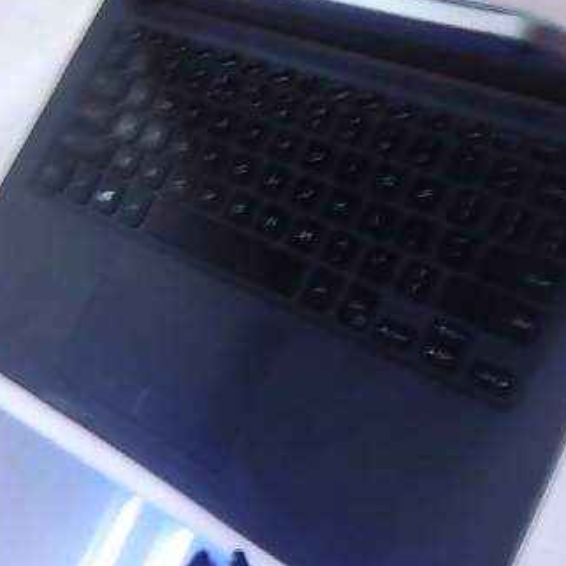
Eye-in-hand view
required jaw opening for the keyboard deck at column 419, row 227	0.102 m
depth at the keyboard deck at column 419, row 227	0.333 m
